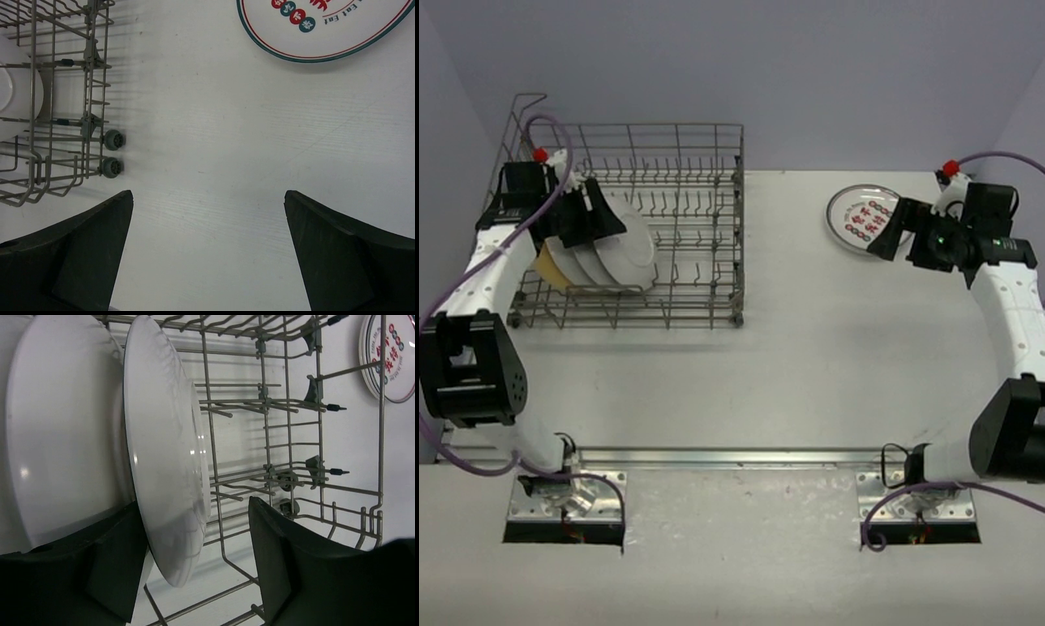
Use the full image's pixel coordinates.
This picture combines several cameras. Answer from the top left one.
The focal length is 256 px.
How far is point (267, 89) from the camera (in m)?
0.34
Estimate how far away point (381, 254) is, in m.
0.07
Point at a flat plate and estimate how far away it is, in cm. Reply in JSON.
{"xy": [337, 26], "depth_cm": 29.6}
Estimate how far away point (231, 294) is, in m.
0.36
